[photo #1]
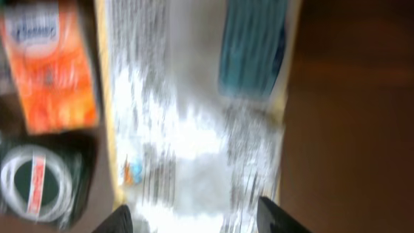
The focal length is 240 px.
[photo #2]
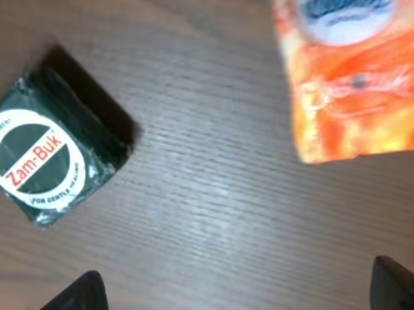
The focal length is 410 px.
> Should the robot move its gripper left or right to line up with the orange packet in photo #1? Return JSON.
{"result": "left"}
